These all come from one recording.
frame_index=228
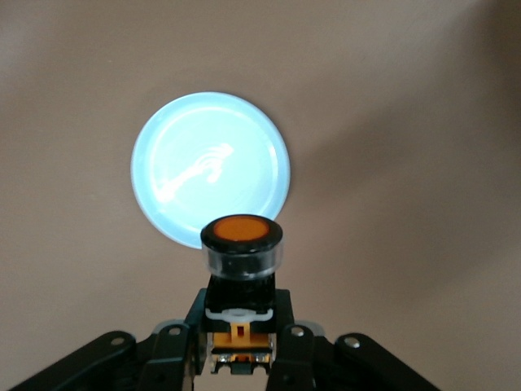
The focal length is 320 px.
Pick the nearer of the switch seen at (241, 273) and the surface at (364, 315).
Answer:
The switch seen at (241, 273).
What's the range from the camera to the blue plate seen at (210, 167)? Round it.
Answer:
38 cm.
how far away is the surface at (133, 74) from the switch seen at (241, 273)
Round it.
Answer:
33 cm.
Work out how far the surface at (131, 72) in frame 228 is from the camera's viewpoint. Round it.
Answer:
37 cm.
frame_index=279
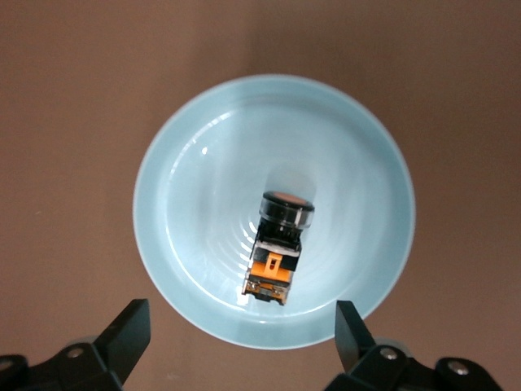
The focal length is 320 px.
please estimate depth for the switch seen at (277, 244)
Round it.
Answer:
19 cm.
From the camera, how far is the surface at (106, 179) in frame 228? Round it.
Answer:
39 cm.
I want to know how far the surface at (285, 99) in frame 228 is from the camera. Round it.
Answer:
37 cm.
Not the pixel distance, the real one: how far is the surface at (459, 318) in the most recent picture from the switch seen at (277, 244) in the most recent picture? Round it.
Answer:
16 cm.
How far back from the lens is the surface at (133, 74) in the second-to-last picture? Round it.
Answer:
37 cm.
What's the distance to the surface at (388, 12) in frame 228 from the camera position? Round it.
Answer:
35 cm.
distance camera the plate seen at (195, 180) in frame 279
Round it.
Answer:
22 cm.
